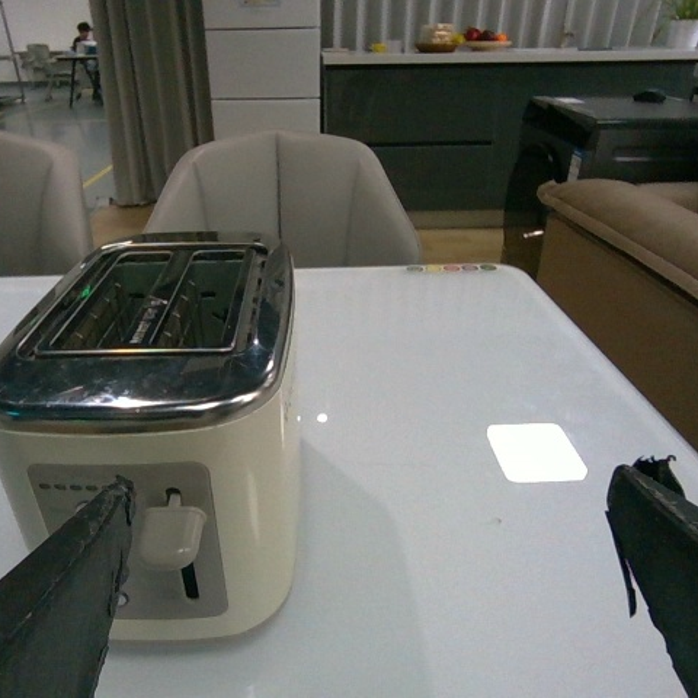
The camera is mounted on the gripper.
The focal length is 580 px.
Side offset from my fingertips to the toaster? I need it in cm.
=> left by 7.7 cm
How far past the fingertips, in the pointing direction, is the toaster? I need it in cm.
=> 12.7 cm
